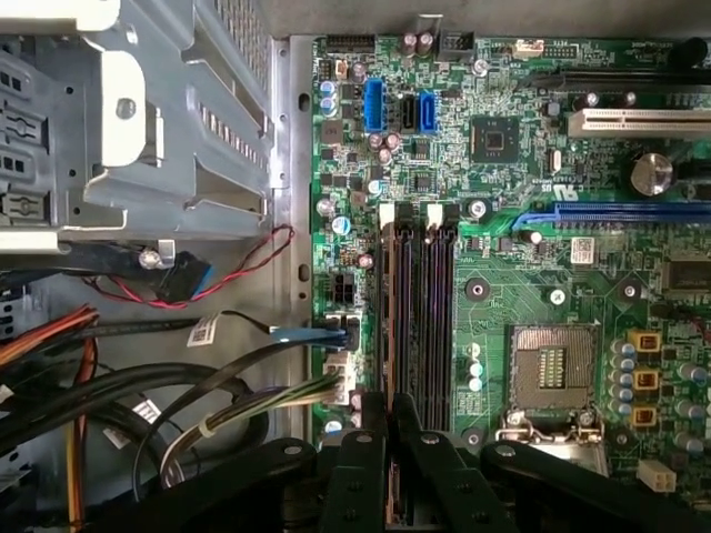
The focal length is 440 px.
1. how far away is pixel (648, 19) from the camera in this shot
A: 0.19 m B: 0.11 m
A
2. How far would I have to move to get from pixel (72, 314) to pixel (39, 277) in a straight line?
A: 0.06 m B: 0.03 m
A
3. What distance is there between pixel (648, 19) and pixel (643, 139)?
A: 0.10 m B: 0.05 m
B
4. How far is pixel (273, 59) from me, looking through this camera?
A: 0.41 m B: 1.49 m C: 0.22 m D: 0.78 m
C
